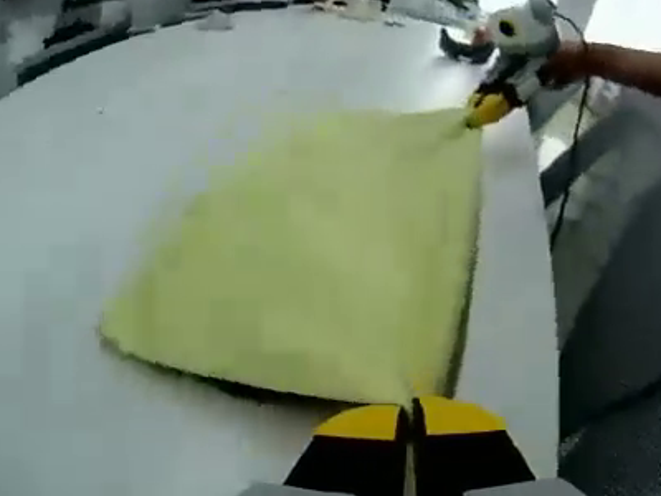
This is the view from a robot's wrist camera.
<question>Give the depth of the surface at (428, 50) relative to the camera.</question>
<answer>0.85 m or so.</answer>
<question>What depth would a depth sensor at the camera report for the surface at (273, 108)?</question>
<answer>Around 0.42 m.</answer>
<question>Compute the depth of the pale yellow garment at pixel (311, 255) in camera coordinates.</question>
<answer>Its depth is about 0.22 m.</answer>
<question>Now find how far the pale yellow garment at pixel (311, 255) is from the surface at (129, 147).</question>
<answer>I get 0.27 m.</answer>
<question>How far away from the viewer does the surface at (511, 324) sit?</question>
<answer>About 0.21 m.</answer>
